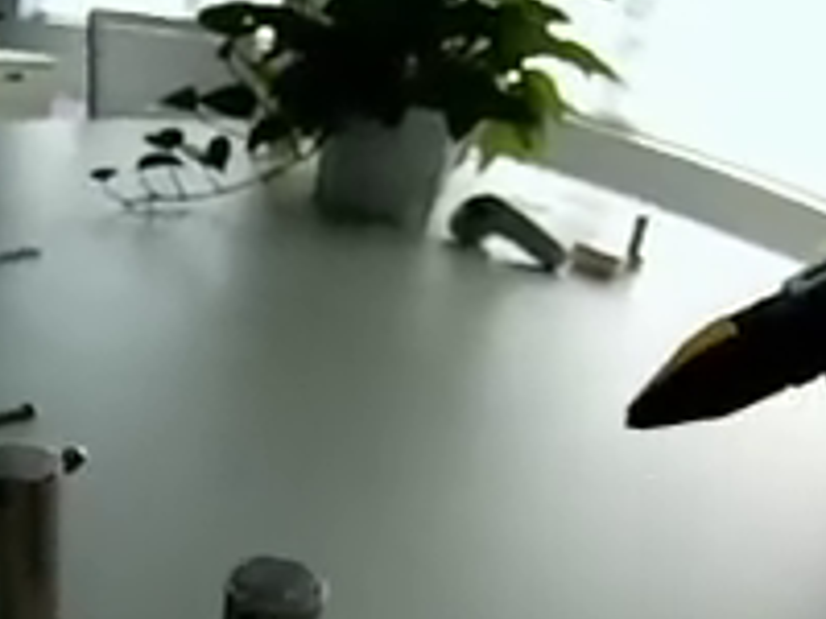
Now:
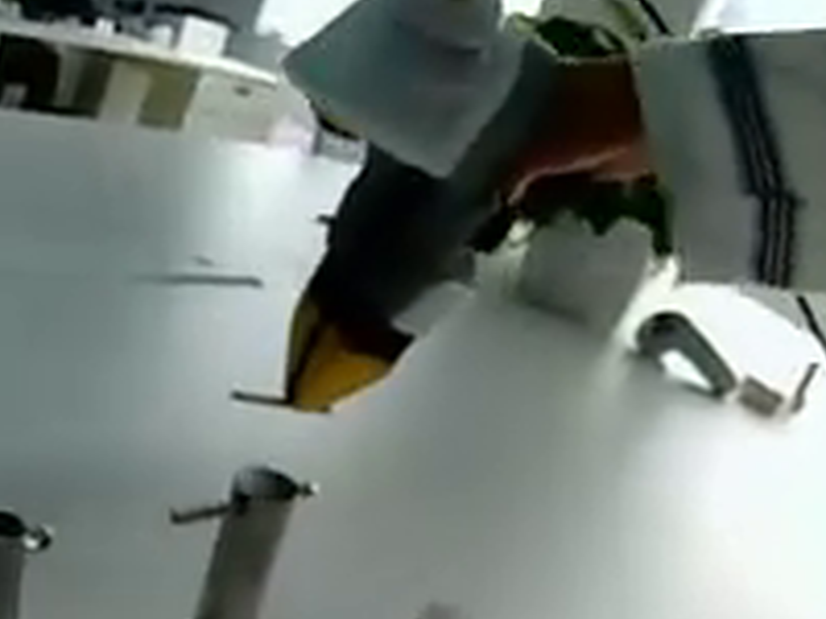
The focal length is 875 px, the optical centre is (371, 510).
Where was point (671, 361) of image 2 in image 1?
[492, 245]
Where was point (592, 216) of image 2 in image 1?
[380, 113]
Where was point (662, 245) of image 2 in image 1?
[459, 129]
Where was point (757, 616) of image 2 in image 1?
[640, 486]
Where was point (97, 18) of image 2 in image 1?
out of view
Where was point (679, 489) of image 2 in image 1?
[527, 374]
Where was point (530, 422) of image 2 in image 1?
[350, 334]
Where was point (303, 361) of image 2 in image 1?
moved
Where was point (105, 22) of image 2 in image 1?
out of view
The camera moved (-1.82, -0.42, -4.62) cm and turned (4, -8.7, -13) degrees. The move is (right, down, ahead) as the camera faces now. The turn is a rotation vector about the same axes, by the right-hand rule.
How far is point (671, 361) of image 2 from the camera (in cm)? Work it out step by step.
In image 1: (492, 245)
Lens distortion: too large to triangulate
Depth by eye ≈ 92.4 cm
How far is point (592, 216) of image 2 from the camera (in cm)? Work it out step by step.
In image 1: (380, 113)
Lens distortion: too large to triangulate
Depth by eye ≈ 79.2 cm
